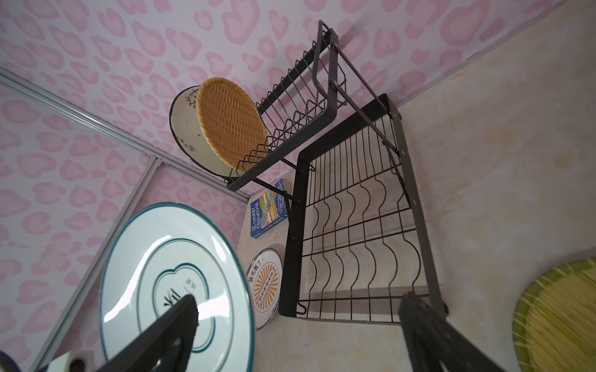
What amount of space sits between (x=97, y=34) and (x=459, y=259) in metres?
0.857

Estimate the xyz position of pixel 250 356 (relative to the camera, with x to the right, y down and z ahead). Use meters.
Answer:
(-0.035, 0.121, 0.159)

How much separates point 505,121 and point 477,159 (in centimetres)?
6.6

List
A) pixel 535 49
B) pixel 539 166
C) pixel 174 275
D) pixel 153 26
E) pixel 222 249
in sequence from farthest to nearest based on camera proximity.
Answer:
pixel 153 26 → pixel 535 49 → pixel 539 166 → pixel 174 275 → pixel 222 249

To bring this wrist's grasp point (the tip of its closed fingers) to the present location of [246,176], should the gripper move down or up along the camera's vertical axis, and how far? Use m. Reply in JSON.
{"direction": "up", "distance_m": 0.068}

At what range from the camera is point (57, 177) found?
2.053 feet

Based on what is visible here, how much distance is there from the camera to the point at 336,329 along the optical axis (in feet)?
1.284

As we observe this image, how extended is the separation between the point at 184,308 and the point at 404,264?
35.3 cm

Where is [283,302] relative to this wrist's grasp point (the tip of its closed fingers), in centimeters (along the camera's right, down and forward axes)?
(-2.6, 17.4, 33.7)

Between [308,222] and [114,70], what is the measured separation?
2.148ft

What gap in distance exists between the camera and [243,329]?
0.163 meters

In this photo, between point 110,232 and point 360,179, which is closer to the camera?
point 360,179

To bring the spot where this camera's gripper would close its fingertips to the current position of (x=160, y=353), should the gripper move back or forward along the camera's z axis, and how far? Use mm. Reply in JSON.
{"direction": "back", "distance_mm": 23}

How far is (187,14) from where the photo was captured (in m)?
0.442

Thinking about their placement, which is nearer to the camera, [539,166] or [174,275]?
[174,275]

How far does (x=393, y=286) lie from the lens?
1.134ft

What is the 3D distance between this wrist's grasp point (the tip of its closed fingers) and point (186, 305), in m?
0.046

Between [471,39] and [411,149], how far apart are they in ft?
0.735

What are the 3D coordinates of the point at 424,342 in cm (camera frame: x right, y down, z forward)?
(4.6, 5.2, 7.4)

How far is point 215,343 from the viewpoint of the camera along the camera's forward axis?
0.177 meters

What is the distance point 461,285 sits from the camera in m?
0.282

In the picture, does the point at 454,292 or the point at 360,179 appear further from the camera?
the point at 360,179

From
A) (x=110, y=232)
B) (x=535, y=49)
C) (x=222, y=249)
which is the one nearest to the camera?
(x=222, y=249)

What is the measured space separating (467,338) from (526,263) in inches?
4.31

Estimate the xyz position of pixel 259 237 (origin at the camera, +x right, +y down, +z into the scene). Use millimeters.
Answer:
(-132, 169, 746)

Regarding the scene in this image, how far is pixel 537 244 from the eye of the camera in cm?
24.6

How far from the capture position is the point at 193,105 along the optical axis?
16.34 inches
